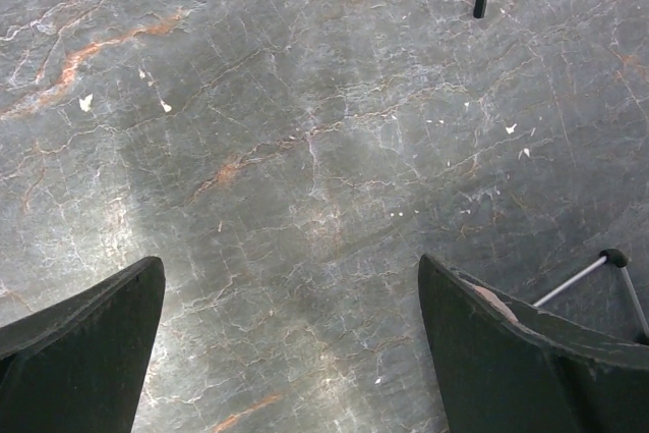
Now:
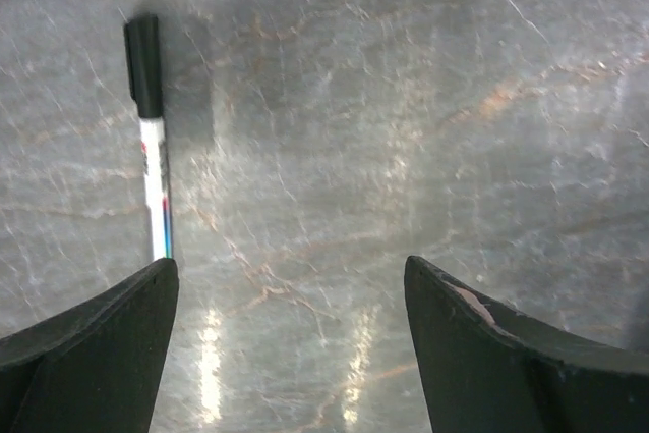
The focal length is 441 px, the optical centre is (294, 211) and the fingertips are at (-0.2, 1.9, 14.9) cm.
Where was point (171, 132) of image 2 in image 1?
out of view
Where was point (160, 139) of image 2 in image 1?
out of view
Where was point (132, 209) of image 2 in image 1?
out of view
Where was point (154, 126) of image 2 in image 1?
out of view
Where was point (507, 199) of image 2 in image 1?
[265, 241]
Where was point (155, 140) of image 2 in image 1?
out of view
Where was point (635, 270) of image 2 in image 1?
[394, 282]
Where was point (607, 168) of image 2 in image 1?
[331, 206]
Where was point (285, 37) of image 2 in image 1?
[59, 151]
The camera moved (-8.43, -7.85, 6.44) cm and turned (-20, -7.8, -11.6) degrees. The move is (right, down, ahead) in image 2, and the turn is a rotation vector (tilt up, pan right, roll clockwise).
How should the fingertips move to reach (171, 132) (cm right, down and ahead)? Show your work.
In image 1: out of view, so can't triangulate
Estimated depth ≈ 20.0 cm
Right of the camera = (x − centre x) × depth ÷ focal length = (171 − 294) × 20.0 ÷ 441 = -5.6 cm
Down from the camera = (y − centre y) × depth ÷ focal length = (132 − 211) × 20.0 ÷ 441 = -3.6 cm
From the fingertips = (right, down, depth) − fingertips = (-5.6, -3.6, 20.0) − (-0.2, 1.9, 14.9) = (-5.4, -5.5, 5.1) cm
Is that point where the fingertips would close? no
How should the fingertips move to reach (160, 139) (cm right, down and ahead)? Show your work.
In image 1: out of view, so can't triangulate
Estimated depth ≈ 19.5 cm
Right of the camera = (x − centre x) × depth ÷ focal length = (160 − 294) × 19.5 ÷ 441 = -5.9 cm
Down from the camera = (y − centre y) × depth ÷ focal length = (139 − 211) × 19.5 ÷ 441 = -3.2 cm
From the fingertips = (right, down, depth) − fingertips = (-5.9, -3.2, 19.5) − (-0.2, 1.9, 14.9) = (-5.7, -5.1, 4.6) cm
Is that point where the fingertips would close? no
